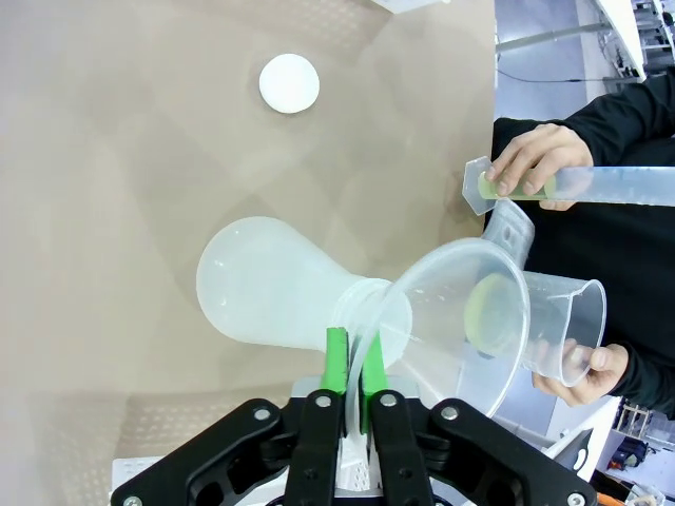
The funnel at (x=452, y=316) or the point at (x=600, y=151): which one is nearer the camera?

Of the two, the funnel at (x=452, y=316) and the point at (x=600, y=151), the one nearest the camera is the funnel at (x=452, y=316).

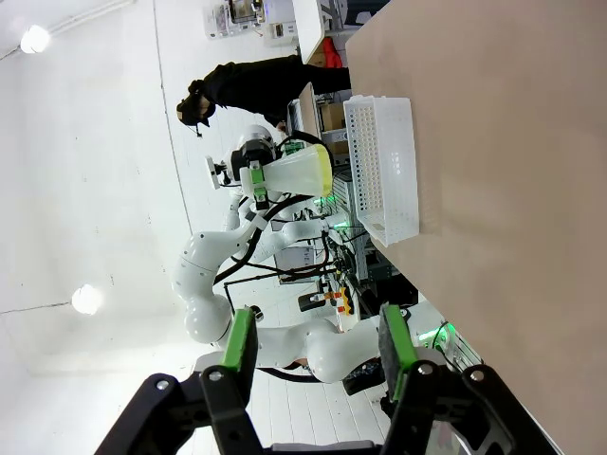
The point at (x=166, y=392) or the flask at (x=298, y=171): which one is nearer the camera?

Of the two, the point at (x=166, y=392) and the flask at (x=298, y=171), the one nearest the camera is the point at (x=166, y=392).

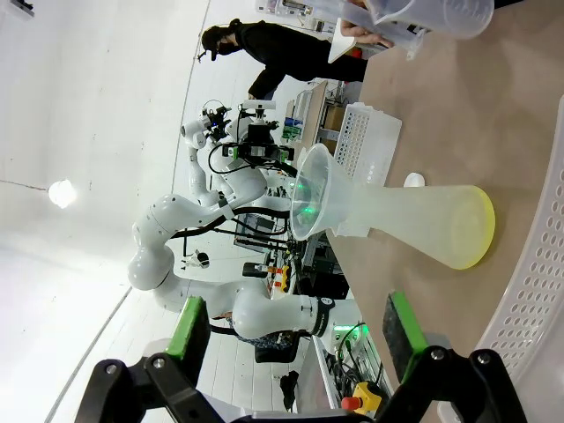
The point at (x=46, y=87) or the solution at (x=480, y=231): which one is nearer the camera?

Of the two, the point at (x=46, y=87) and the solution at (x=480, y=231), the one nearest the camera is the solution at (x=480, y=231).

